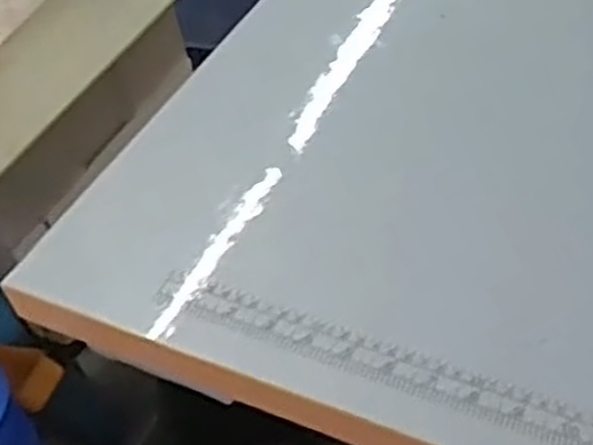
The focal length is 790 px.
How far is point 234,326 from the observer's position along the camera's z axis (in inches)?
19.36

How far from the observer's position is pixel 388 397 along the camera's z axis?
0.45m

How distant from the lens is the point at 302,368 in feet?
1.54

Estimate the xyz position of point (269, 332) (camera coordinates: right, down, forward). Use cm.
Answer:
(-1.3, 6.3, 48.8)

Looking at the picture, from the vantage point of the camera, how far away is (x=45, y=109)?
0.61 m

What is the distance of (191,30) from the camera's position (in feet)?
3.96

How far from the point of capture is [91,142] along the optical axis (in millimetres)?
871

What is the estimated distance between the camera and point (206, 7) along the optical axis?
3.921ft

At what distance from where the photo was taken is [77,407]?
976 millimetres

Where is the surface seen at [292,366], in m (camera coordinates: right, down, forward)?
(0.000, 0.080, 0.472)

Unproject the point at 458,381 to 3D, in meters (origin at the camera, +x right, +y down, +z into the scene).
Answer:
(0.092, 0.089, 0.451)

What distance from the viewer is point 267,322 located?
49.3 centimetres
